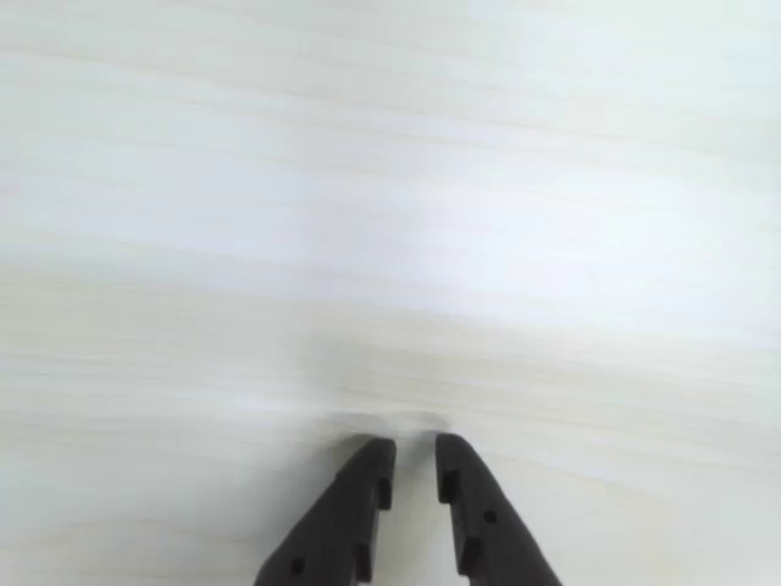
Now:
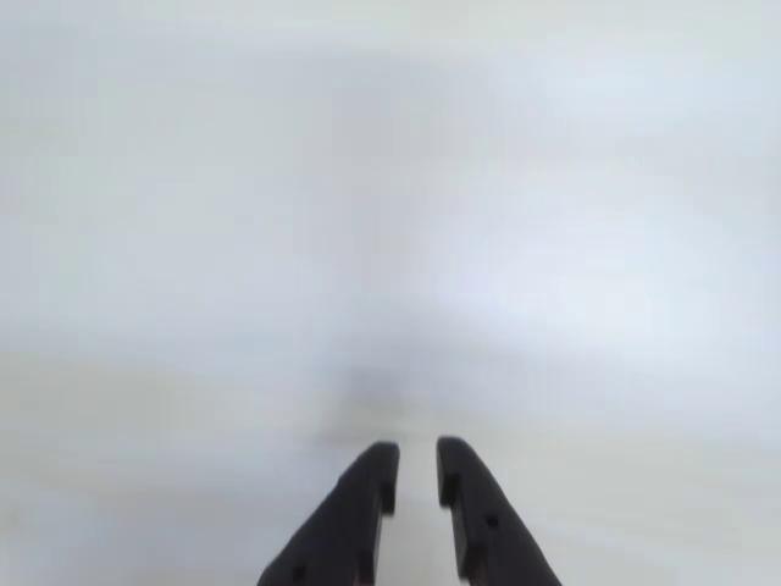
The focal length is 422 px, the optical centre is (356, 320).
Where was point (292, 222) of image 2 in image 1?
[236, 87]
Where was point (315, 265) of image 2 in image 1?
[265, 142]
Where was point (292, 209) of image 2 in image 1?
[235, 70]
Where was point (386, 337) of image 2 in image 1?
[350, 230]
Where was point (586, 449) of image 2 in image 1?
[572, 357]
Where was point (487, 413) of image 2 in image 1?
[465, 317]
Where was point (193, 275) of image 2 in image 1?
[114, 152]
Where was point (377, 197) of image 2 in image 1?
[341, 57]
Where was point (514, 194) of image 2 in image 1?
[505, 59]
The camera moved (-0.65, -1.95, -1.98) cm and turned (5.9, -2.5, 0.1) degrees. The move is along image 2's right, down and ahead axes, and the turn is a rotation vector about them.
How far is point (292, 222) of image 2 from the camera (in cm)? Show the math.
In image 1: (236, 87)
Lens distortion: small
With the camera's turn undone = (236, 87) rotated by (-5.9, 2.5, -0.1) degrees = (261, 143)
Shift in y = 143 - 222 = -79 px
Pixels from centre = 143 - 320 = -177 px
Depth = (focal length * move down - pixels from centre * move ahead) / shift = (422 * (-1.95) - (-177) * (-1.98)) / (-79) = (-822.9 - 350.46) / (-79) = -1173.36 / (-79) = 14.9 cm
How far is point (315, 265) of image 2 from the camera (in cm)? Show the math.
In image 1: (265, 142)
Lens distortion: small
With the camera's turn undone = (265, 142) rotated by (-5.9, 2.5, -0.1) degrees = (287, 193)
Shift in y = 193 - 265 = -72 px
Pixels from centre = 193 - 320 = -127 px
Depth = (focal length * move down - pixels from centre * move ahead) / shift = (422 * (-1.95) - (-127) * (-1.98)) / (-72) = (-822.9 - 251.46) / (-72) = -1074.36 / (-72) = 14.9 cm
